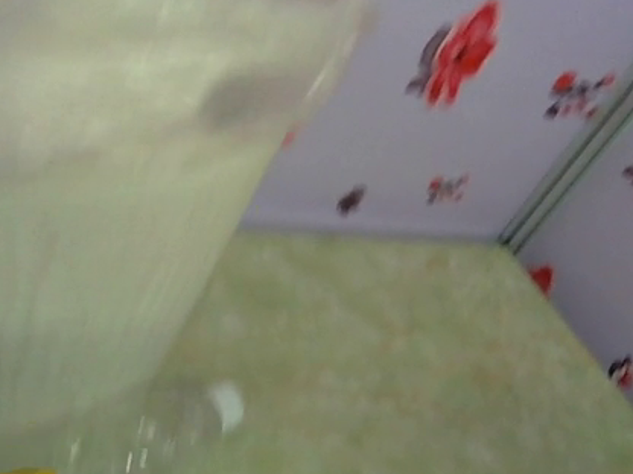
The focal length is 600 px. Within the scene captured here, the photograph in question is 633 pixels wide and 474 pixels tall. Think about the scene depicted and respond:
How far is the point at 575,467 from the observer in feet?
1.791

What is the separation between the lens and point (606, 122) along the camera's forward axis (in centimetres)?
76.7

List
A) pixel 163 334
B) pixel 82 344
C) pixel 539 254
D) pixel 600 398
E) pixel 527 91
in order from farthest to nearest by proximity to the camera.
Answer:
pixel 539 254
pixel 527 91
pixel 600 398
pixel 163 334
pixel 82 344

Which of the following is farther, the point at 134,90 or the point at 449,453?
the point at 449,453

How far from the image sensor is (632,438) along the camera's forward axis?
24.38 inches

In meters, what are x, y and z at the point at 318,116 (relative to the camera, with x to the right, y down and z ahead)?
(0.003, -0.118, 0.599)

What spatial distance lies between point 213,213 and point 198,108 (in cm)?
7.2

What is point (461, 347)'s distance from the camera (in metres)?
0.615

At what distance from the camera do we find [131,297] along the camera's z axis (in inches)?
11.26

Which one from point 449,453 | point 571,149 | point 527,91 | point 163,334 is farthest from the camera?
point 571,149

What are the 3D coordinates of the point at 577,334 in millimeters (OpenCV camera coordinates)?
(365, 137, 805)

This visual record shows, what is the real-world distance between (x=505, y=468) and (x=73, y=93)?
18.49 inches

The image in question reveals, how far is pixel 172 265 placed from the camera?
28.8 centimetres

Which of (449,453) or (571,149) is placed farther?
(571,149)

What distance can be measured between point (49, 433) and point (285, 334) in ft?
0.724

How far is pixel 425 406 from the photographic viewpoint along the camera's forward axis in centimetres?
52.5

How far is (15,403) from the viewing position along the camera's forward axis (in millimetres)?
308

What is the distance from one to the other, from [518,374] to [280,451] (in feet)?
1.017

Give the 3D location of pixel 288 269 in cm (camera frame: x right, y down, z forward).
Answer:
(-2.7, 3.3, 59.2)

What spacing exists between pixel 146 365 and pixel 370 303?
0.288 metres

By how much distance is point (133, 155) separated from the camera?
217 millimetres

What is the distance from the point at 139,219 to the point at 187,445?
21.6 centimetres

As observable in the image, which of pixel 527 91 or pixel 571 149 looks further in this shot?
pixel 571 149
